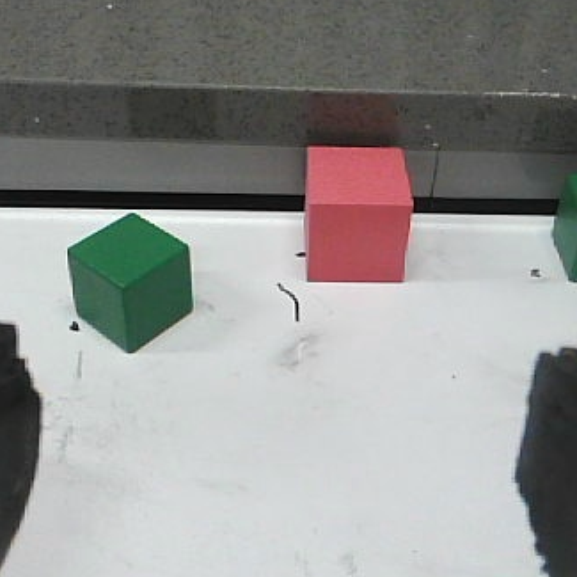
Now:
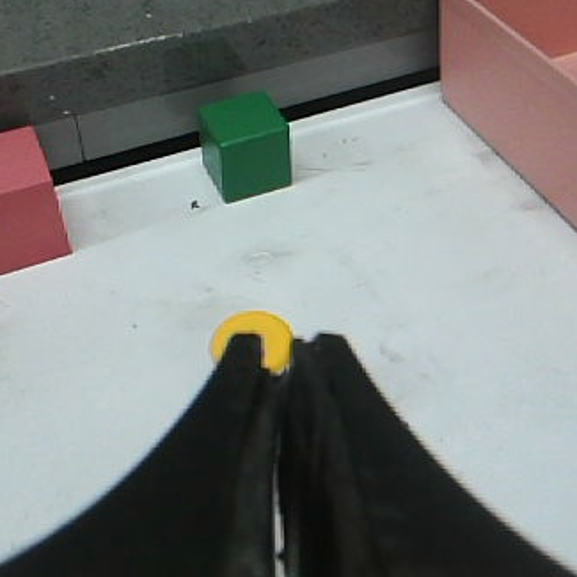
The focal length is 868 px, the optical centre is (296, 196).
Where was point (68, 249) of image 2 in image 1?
[400, 277]
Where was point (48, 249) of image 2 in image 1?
[383, 271]
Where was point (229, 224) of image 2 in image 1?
[571, 304]
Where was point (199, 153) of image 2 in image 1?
[552, 222]
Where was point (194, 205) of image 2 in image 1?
[535, 272]
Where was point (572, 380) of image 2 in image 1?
out of view
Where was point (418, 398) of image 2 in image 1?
out of view
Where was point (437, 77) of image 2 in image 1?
out of view
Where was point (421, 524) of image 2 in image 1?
on the gripper
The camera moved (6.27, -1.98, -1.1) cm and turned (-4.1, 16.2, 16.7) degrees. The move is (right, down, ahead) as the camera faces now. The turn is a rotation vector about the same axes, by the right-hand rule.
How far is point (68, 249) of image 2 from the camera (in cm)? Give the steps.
Match in image 1: (400, 277)
Lens distortion: small
Without the rotation = (400, 277) rotated by (4.1, -16.2, -16.7) degrees = (166, 218)
Disparity in x = 166 - 68 = 98 px
Pixels from centre = 166 - 296 = -130 px
Depth = (focal length · move right - pixels from centre · move ahead) / disparity = (868 · 6.27 - (-130) · (-1.1)) / 98 = (5442.36 - 143) / 98 = 5299.36 / 98 = 54.1 cm
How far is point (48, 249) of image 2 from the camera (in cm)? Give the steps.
Match in image 1: (383, 271)
Lens distortion: small
Without the rotation = (383, 271) rotated by (4.1, -16.2, -16.7) degrees = (148, 217)
Disparity in x = 148 - 48 = 100 px
Pixels from centre = 148 - 296 = -148 px
Depth = (focal length · move right - pixels from centre · move ahead) / disparity = (868 · 6.27 - (-148) · (-1.1)) / 100 = (5442.36 - 162.8) / 100 = 5279.56 / 100 = 52.8 cm
